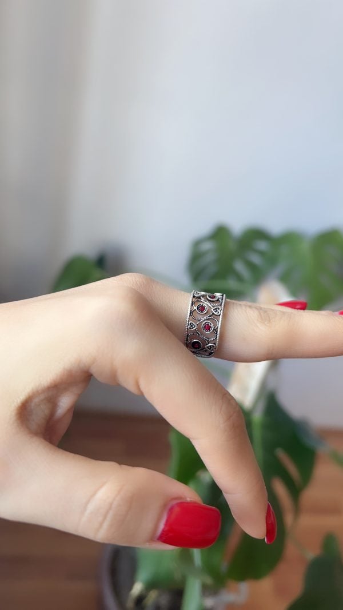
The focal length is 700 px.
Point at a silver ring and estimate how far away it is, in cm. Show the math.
Position in the image: (204, 322)
Endpoints: (199, 357), (208, 292)
Span in the image = sqrt((208 - 199)**2 + (357 - 292)**2) = 66 px
True span ~ 1.9 cm
Depth = focal length * true span / span in the image = 700 * 1.9 / 66 = 20.2 cm
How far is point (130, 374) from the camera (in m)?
0.17
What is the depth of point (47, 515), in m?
0.17
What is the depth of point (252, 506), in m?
0.19
